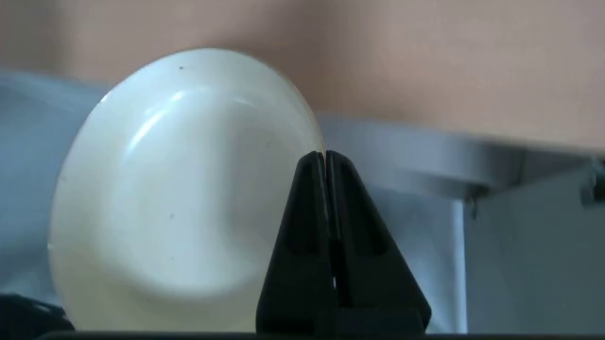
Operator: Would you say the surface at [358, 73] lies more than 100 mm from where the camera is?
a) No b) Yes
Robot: b
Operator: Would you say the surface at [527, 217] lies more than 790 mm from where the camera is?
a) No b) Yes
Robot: a
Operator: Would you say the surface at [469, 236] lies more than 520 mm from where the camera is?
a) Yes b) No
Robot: a
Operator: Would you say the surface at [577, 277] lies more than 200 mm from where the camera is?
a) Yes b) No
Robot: a
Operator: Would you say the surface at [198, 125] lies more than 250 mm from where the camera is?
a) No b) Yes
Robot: a
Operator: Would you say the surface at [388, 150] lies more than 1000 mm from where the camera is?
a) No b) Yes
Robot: a
